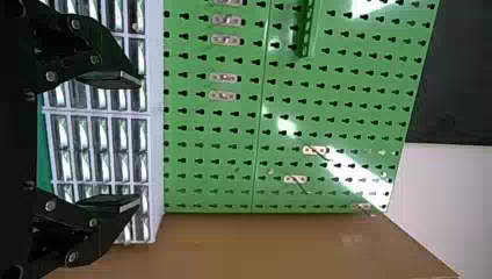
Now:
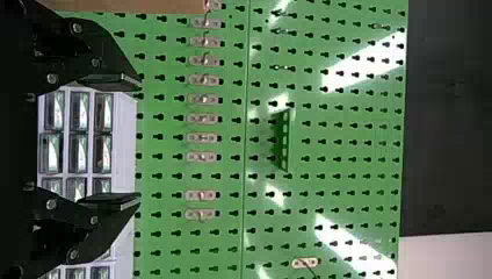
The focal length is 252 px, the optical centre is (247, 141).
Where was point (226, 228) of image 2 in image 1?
[245, 111]
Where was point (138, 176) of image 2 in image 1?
[166, 54]
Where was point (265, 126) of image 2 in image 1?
[289, 12]
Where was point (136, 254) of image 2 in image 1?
[165, 126]
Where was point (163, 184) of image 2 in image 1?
[188, 64]
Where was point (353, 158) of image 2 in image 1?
[374, 55]
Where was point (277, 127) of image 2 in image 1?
[301, 15]
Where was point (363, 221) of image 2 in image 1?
[374, 118]
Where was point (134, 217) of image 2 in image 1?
[163, 94]
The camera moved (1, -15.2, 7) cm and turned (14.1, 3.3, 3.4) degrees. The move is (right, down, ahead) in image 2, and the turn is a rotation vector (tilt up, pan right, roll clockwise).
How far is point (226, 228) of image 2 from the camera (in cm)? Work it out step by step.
Match in image 1: (245, 111)
Lens distortion: small
With the camera's turn undone = (245, 111) rotated by (-14.1, -3.3, -3.4) degrees = (230, 174)
Shift in y = 174 - 228 = -54 px
Pixels from centre = 174 - 141 = 33 px
Depth = (focal length × move down - pixels from centre × move ahead) / shift = (252 × (-15.2) - 33 × 7) / (-54) = (-3830.4 - 231) / (-54) = -4061.4 / (-54) = 75.2 cm
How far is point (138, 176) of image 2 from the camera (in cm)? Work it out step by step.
Match in image 1: (166, 54)
Lens distortion: small
With the camera's turn undone = (166, 54) rotated by (-14.1, -3.3, -3.4) degrees = (151, 123)
Shift in y = 123 - 176 = -53 px
Pixels from centre = 123 - 141 = -18 px
Depth = (focal length × move down - pixels from centre × move ahead) / shift = (252 × (-15.2) - (-18) × 7) / (-53) = (-3830.4 - (-126)) / (-53) = -3704.4 / (-53) = 69.9 cm
